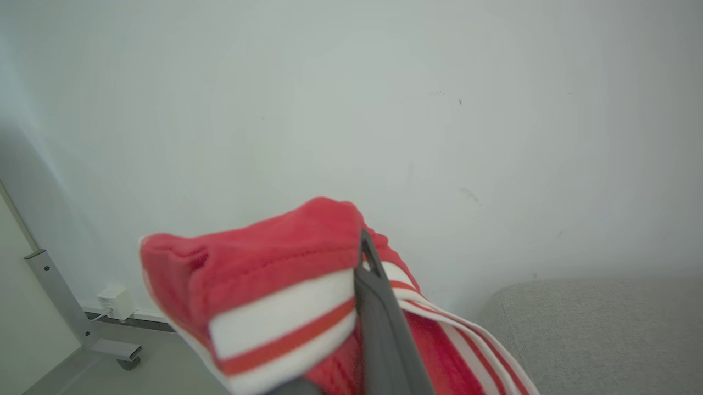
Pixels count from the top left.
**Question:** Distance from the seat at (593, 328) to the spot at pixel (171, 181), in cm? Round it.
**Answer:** 79 centimetres

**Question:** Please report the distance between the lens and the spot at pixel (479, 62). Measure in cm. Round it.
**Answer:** 39 centimetres

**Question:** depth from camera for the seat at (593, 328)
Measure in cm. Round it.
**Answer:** 28 centimetres

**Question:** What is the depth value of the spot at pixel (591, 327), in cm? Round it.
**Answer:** 29 centimetres

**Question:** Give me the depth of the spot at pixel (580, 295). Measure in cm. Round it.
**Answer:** 33 centimetres

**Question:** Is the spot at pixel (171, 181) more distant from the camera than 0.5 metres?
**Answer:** Yep

